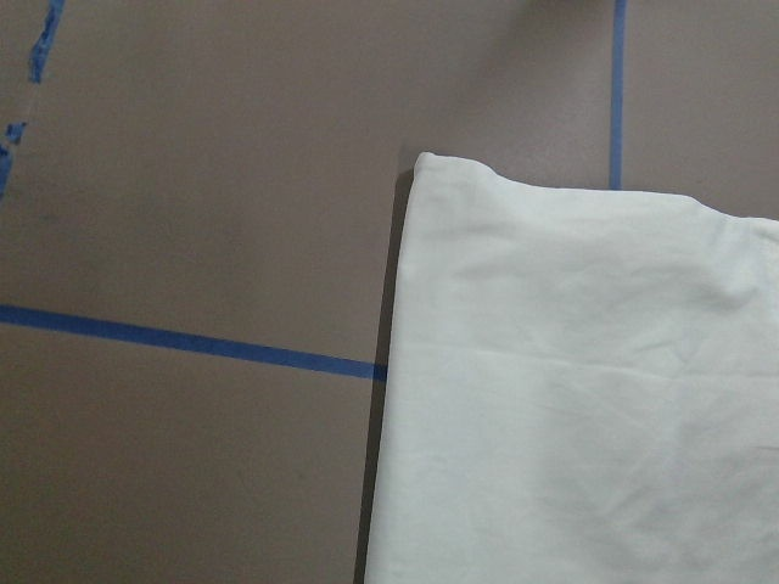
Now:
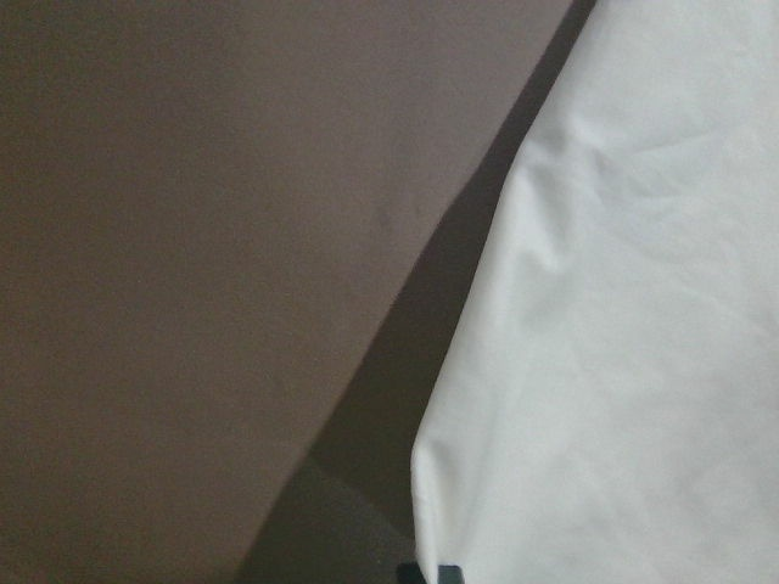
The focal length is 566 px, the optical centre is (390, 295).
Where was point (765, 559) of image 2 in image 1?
out of view
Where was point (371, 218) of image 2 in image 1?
out of view
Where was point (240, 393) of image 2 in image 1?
out of view
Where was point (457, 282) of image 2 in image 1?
out of view
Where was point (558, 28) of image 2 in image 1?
out of view
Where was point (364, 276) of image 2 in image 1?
out of view
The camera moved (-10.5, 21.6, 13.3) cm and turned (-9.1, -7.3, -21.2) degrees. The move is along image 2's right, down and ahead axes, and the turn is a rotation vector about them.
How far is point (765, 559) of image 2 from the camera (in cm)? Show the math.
Same point in image 1: out of view, so can't triangulate
Depth ≈ 21.7 cm
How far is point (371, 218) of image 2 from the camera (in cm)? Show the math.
Same point in image 1: out of view, so can't triangulate
Depth ≈ 20.1 cm
